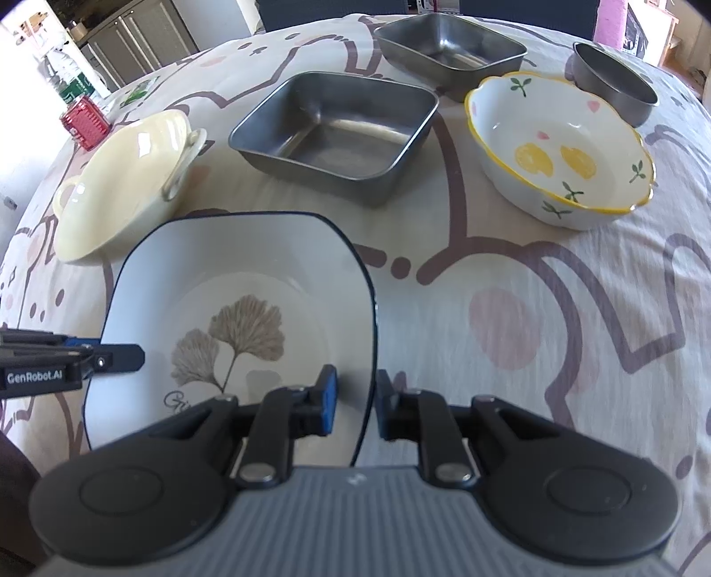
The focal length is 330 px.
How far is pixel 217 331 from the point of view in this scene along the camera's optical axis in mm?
202

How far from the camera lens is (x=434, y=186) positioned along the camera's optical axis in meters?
0.22

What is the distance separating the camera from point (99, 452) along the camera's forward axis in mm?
50

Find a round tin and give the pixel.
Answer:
(616, 82)

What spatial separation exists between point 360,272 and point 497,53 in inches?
11.67

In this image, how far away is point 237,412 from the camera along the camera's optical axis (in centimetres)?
8.1

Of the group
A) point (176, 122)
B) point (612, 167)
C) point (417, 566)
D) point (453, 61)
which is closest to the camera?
point (417, 566)

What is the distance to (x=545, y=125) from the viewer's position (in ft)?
0.71

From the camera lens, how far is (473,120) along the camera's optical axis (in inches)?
7.29

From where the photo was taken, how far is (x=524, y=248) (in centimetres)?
19.2

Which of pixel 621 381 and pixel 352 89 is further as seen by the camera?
pixel 352 89

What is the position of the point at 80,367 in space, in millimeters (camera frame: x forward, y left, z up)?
(129, 147, -35)

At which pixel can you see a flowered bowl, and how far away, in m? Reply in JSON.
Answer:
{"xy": [560, 151], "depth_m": 0.207}

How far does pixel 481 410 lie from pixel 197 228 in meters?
0.20

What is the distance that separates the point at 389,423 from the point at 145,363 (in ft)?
0.63

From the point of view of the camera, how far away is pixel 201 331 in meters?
0.20

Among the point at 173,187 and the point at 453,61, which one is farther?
the point at 453,61

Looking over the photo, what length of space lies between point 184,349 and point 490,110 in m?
0.28

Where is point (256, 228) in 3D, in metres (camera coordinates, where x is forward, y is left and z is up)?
(0.183, 0.057, 0.042)
